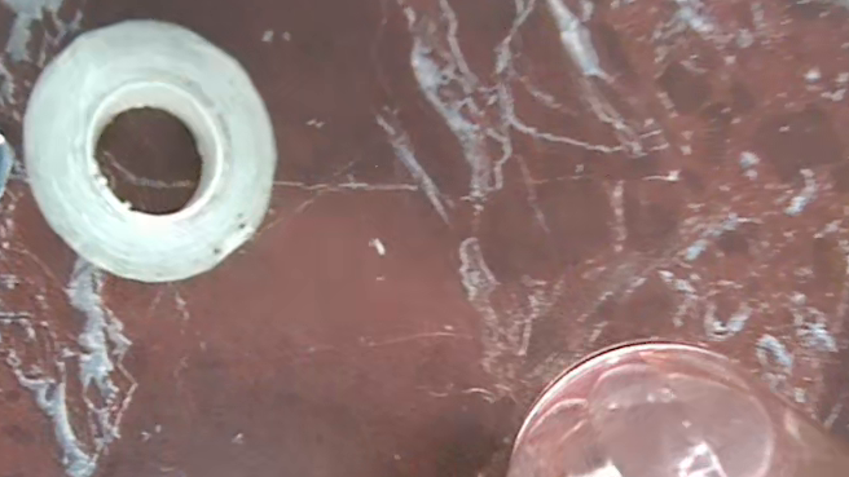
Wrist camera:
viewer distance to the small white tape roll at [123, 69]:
19.2 cm
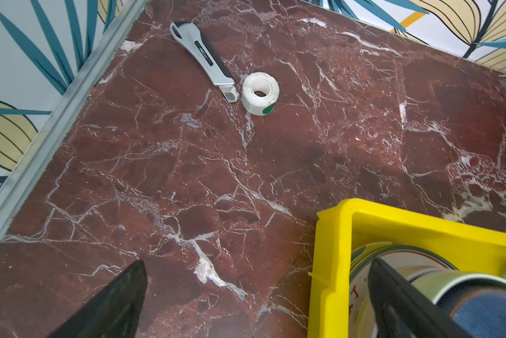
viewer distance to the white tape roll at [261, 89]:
34.1 cm
